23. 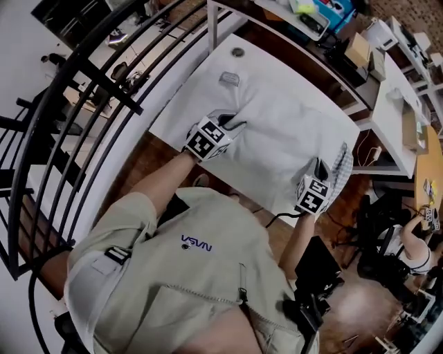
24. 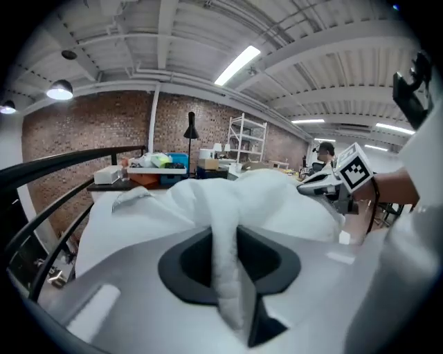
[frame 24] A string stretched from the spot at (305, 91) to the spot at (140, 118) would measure 14.5 ft.
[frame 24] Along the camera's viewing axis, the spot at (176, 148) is 8.4 ft out.
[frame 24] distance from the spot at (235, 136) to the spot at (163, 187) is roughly 9.4 ft
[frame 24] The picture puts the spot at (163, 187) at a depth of 2.0 ft.
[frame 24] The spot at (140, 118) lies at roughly 6.4 ft from the camera.
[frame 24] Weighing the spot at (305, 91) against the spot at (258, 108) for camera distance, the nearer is the spot at (305, 91).
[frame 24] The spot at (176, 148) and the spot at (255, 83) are 9.2 ft apart.
